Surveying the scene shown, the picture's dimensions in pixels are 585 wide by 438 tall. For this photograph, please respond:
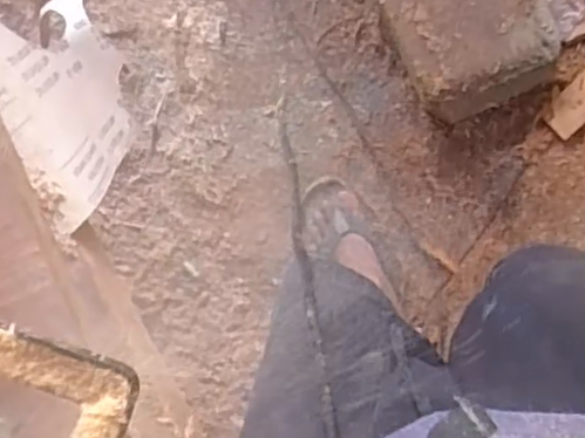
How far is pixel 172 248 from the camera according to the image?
1223 millimetres

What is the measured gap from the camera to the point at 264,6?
46.86 inches

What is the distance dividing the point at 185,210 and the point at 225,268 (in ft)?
0.379

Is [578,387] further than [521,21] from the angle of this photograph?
No

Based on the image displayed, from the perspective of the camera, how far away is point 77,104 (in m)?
0.886

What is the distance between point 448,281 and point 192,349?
0.431 meters

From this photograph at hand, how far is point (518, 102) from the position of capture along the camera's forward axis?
1.178 meters

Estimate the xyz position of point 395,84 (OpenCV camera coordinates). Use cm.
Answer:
(16.9, -21.9, 120.2)

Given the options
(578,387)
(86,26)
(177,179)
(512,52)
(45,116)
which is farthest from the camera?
(177,179)

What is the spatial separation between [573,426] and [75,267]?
1.788 feet

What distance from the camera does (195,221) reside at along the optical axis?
4.020ft

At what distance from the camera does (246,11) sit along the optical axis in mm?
1197

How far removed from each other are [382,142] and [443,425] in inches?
33.68

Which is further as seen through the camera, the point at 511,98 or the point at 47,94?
the point at 511,98

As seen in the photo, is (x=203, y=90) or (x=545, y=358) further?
(x=203, y=90)

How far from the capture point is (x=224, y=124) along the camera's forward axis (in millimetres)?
1215

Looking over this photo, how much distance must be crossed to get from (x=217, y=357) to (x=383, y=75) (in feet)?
1.748

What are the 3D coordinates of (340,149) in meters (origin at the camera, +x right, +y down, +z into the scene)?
(0.079, -0.115, 1.215)

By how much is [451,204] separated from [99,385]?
3.388ft

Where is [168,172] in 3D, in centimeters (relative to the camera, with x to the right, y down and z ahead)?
(-20.0, -7.6, 121.9)

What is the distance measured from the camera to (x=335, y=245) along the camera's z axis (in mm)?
1177

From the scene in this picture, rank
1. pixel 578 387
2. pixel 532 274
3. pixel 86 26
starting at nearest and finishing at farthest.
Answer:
pixel 578 387 → pixel 532 274 → pixel 86 26

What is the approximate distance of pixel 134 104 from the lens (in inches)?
47.78
